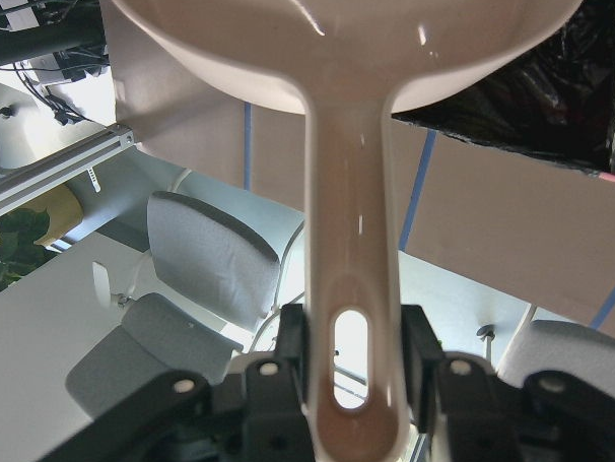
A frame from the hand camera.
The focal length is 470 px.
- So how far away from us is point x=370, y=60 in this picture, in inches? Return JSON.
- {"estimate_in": 9}
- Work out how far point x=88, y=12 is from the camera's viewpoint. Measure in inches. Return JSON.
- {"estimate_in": 27}
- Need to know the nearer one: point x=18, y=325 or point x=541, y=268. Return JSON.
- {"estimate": "point x=541, y=268"}
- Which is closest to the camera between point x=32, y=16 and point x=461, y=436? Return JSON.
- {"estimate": "point x=461, y=436"}
